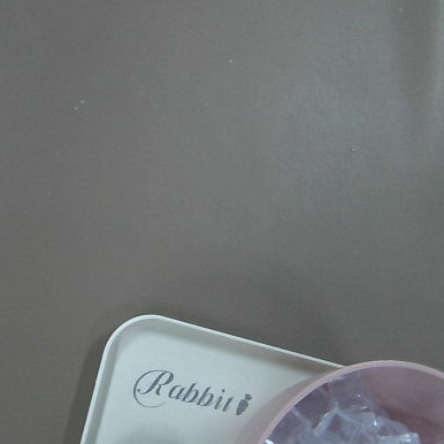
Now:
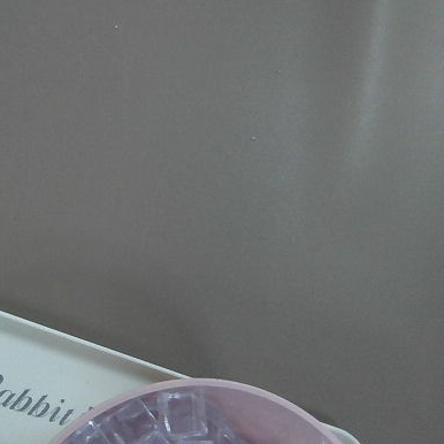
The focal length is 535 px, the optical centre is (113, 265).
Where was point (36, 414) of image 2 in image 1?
[203, 404]
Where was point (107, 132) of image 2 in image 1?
[233, 155]
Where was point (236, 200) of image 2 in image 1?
[345, 205]
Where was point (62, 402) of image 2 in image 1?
[223, 391]
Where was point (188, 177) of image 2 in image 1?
[303, 189]
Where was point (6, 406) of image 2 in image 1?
[178, 399]
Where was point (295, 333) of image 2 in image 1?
[404, 316]
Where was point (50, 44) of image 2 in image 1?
[177, 81]
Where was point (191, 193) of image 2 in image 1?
[307, 202]
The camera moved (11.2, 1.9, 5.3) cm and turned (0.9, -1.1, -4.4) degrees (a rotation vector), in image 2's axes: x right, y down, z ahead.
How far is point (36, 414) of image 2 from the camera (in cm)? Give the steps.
Same point in image 1: (203, 404)
Lens distortion: small
Without the rotation = (203, 404) rotated by (-0.9, 1.1, 4.4) degrees = (203, 420)
Shift in x = 203 - 36 = 167 px
Pixels from centre = 203 - 113 = 90 px
Depth = (focal length × move right - pixels from centre × move ahead) / shift = (535 × 11.2 - 90 × 5.3) / 167 = (5992 - 477) / 167 = 5515 / 167 = 33.0 cm
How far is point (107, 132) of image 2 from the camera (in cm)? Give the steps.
Same point in image 1: (233, 155)
Lens distortion: small
Without the rotation = (233, 155) rotated by (-0.9, 1.1, 4.4) degrees = (251, 173)
Shift in x = 251 - 107 = 144 px
Pixels from centre = 251 - 113 = 138 px
Depth = (focal length × move right - pixels from centre × move ahead) / shift = (535 × 11.2 - 138 × 5.3) / 144 = (5992 - 731.4) / 144 = 5260.6 / 144 = 36.5 cm
